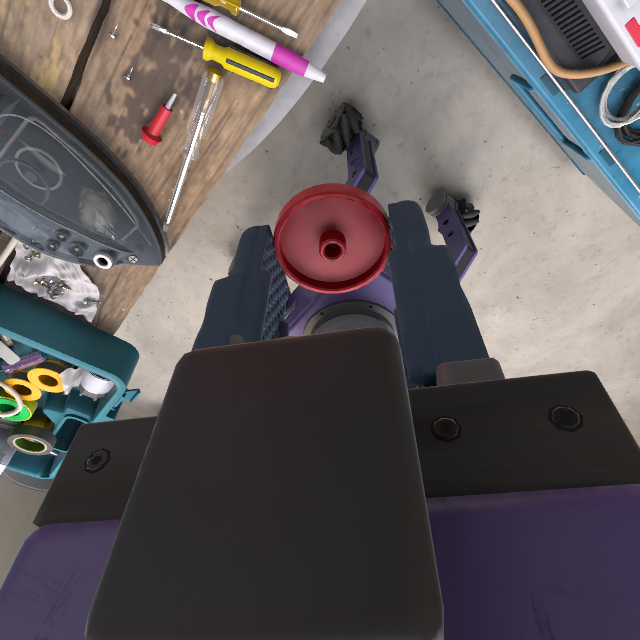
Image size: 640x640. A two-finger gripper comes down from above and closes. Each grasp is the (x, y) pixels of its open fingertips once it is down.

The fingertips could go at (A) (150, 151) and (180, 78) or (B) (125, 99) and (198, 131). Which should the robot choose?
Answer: A

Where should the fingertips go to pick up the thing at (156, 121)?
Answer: [[140, 152], [187, 73]]

